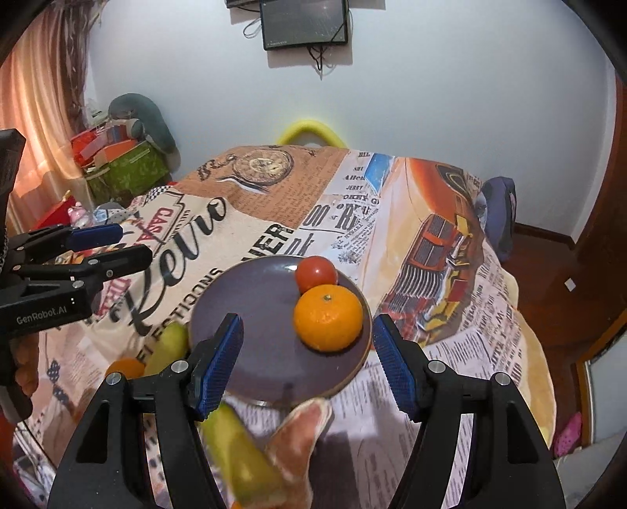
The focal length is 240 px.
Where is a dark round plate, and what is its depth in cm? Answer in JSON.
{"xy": [255, 305], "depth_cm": 27.2}
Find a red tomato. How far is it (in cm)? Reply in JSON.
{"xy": [316, 273], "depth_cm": 25.8}
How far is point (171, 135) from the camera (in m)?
1.19
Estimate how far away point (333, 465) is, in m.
0.15
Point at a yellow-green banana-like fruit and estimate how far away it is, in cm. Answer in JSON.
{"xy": [239, 454], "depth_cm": 12.7}
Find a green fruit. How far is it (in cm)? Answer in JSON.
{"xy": [169, 347], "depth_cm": 19.9}
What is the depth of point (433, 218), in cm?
34.3
